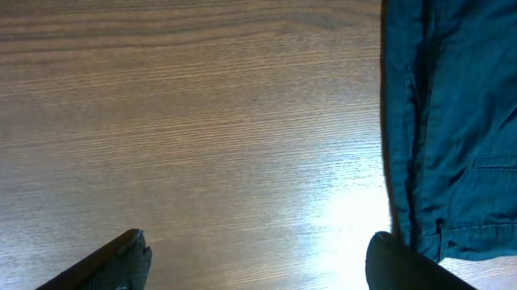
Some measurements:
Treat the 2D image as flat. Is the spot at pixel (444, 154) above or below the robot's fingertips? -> above
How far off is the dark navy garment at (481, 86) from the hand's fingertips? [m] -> 0.290m
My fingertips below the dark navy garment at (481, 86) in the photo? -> yes
